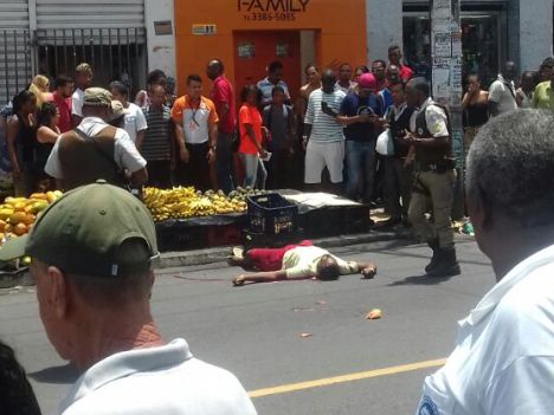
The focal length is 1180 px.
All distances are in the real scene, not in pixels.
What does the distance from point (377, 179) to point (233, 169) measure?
1906mm

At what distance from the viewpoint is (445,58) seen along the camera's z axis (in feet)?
44.8

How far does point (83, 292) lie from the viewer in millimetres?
2336

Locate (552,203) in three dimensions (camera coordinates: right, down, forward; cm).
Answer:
(58, -1, 249)

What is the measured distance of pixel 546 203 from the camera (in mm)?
2485

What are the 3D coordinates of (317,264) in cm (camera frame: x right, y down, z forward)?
(38, 53, 1106)

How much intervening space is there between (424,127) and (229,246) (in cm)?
306

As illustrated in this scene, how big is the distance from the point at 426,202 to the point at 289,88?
853cm

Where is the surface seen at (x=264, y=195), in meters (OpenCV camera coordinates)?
(-0.13, -0.13, 12.77)

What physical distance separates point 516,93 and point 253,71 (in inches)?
164

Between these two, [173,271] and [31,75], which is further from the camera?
[31,75]

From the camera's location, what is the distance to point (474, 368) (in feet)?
7.66

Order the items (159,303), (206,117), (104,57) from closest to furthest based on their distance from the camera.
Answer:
(159,303), (206,117), (104,57)

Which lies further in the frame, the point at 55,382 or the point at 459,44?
the point at 459,44

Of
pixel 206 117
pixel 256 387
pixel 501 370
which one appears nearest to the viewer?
pixel 501 370

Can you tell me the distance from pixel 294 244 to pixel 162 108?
3.68 m

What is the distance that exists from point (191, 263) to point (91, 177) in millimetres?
3746

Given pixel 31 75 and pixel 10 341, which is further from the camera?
pixel 31 75

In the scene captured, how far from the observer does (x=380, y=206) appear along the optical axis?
1587 cm

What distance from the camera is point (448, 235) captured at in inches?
429

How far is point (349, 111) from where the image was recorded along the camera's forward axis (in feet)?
49.0

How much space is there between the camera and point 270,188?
54.5 ft

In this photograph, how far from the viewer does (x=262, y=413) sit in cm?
654
